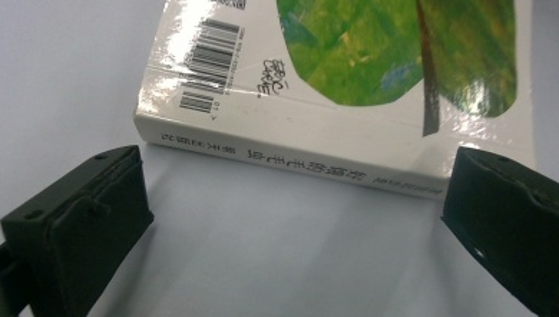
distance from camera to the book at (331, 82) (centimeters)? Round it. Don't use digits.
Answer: Nine centimetres.
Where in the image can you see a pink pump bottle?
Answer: Can't see any pink pump bottle.
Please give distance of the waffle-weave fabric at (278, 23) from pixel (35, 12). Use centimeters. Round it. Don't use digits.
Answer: Not visible.
